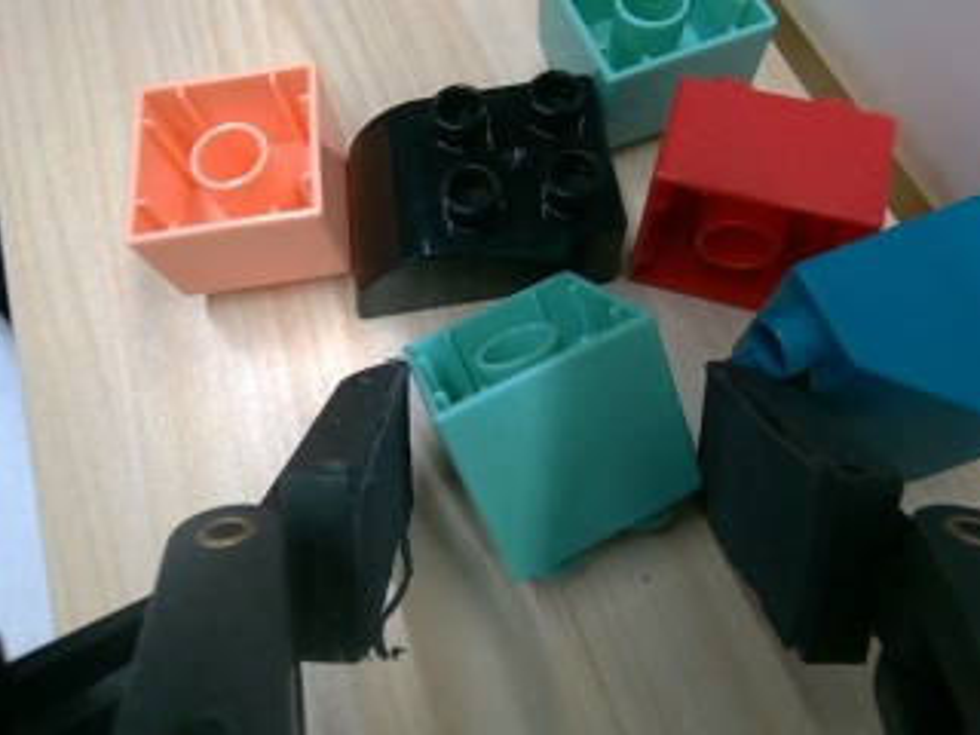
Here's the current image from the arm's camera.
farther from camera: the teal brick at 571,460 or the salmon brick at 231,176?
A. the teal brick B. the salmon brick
B
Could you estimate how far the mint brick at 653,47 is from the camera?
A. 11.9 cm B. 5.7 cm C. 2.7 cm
A
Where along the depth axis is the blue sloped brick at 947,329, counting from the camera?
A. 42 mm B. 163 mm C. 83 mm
C
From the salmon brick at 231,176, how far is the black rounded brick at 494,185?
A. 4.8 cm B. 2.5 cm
A
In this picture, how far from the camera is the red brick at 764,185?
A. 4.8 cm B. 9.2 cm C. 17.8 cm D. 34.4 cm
B
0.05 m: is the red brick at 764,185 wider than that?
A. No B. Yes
A
